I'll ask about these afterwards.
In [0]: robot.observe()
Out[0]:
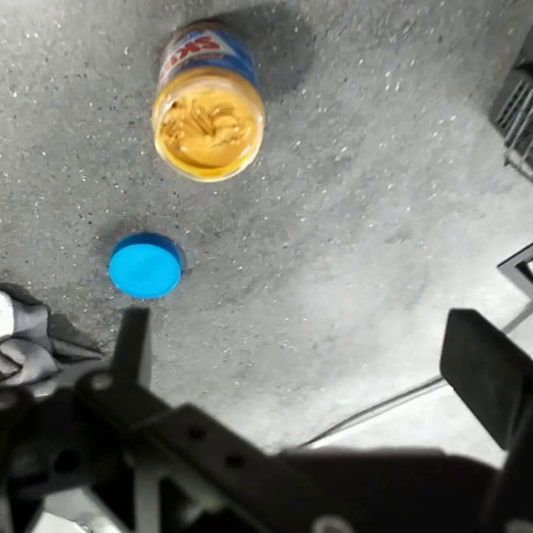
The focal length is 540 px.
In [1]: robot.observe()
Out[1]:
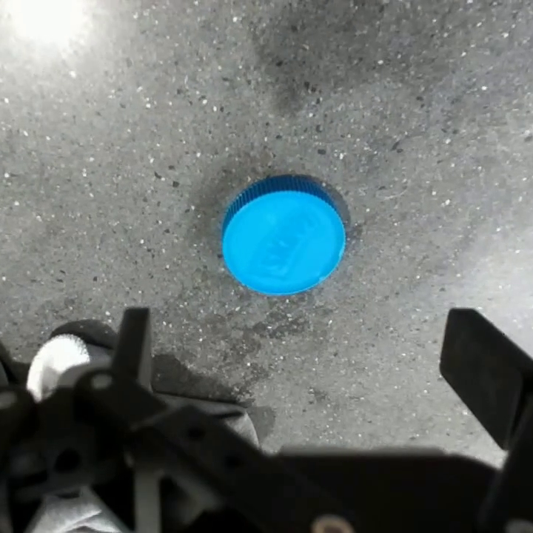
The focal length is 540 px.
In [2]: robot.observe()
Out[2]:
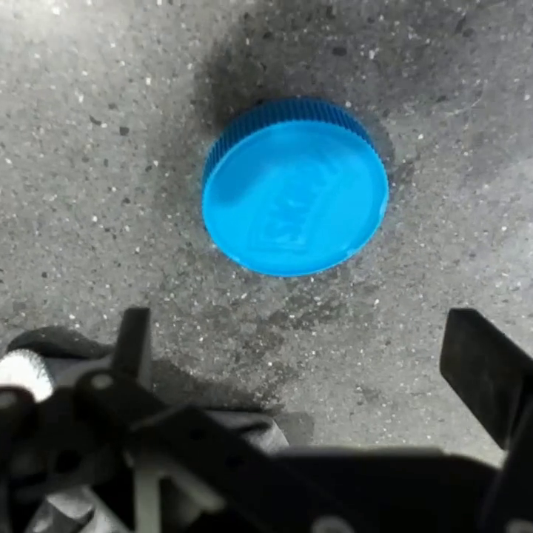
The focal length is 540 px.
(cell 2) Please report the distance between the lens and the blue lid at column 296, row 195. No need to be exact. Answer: Maybe 21 centimetres.
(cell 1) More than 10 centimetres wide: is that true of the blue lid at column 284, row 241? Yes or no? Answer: No.
